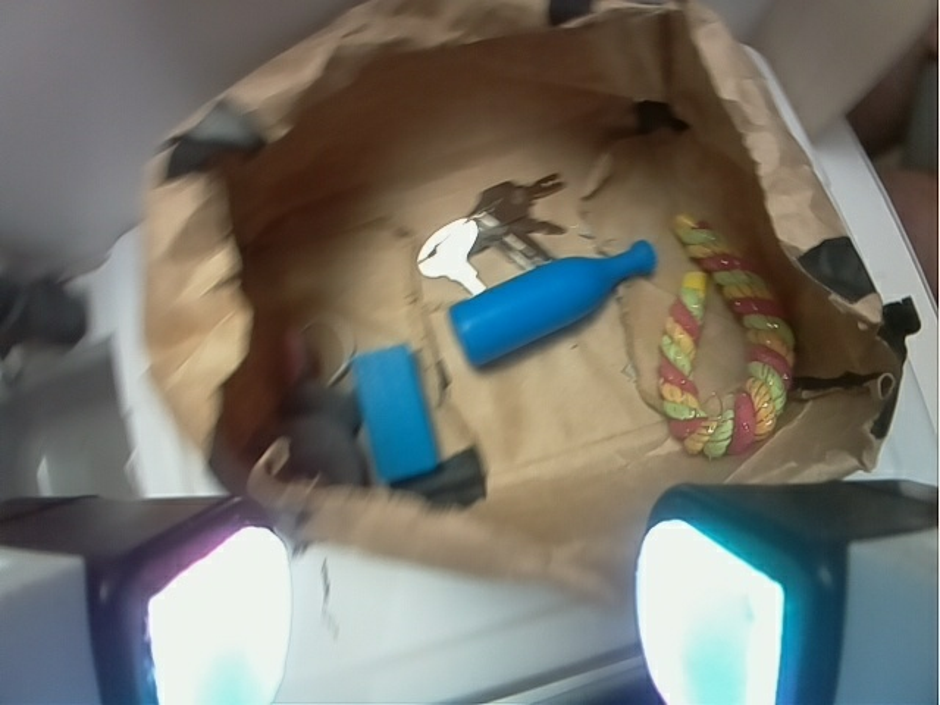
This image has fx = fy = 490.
* **the blue bottle est. width:** 31 mm.
* **est. length of the blue bottle:** 109 mm.
* **the blue bottle distance from viewpoint:** 233 mm.
